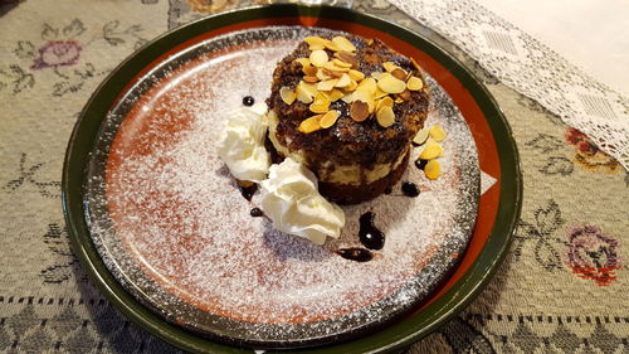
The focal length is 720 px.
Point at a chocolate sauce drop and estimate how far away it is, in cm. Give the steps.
Location: (370, 232)
Edge pixels: (362, 214), (376, 248)
Apparent span = √((376 − 362)² + (248 − 214)²) = 37 px
Actual span ≈ 2.2 cm
Depth = focal length × actual span / apparent span = 720 × 2.2 / 37 = 42.8 cm
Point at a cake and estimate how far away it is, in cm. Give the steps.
Location: (346, 114)
Edge pixels: (318, 37), (376, 195)
Apparent span = √((376 − 318)² + (195 − 37)²) = 168 px
Actual span ≈ 9.8 cm
Depth = focal length × actual span / apparent span = 720 × 9.8 / 168 = 42.0 cm
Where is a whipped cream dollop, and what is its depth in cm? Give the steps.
Location: (300, 203)
Edge pixels: (269, 173), (337, 237)
Apparent span = √((337 − 269)² + (237 − 173)²) = 93 px
Actual span ≈ 5.5 cm
Depth = focal length × actual span / apparent span = 720 × 5.5 / 93 = 42.6 cm
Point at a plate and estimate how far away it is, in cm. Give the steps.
Location: (191, 194)
Edge pixels: (67, 171), (512, 228)
Apparent span = √((512 − 67)² + (228 − 171)²) = 449 px
Actual span ≈ 27.2 cm
Depth = focal length × actual span / apparent span = 720 × 27.2 / 449 = 43.6 cm
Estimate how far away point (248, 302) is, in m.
0.400
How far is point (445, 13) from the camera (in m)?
0.570
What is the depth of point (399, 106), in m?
0.416
